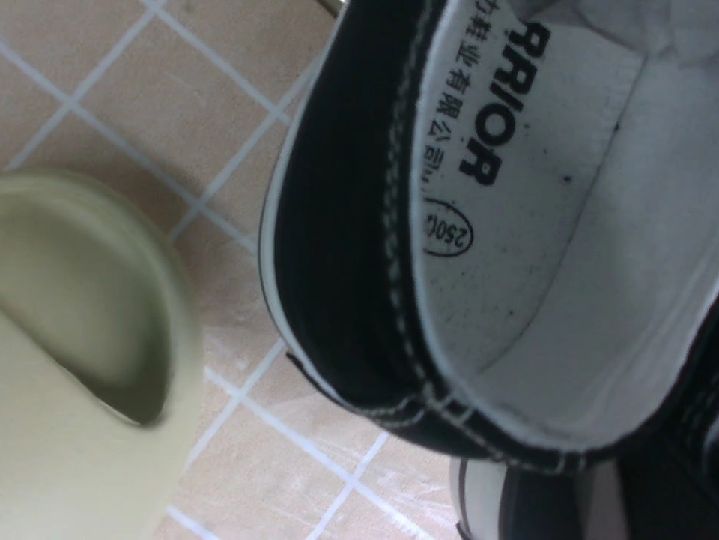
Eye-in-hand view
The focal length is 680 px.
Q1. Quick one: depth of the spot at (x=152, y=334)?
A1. Roughly 19.4 cm.

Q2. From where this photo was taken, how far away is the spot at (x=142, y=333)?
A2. About 19.5 cm from the camera.

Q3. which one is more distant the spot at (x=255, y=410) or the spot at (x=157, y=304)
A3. It's the spot at (x=255, y=410).

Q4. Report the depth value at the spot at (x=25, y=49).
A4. Looks like 20.9 cm.

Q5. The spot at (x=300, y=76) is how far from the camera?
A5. I'd estimate 22.9 cm.

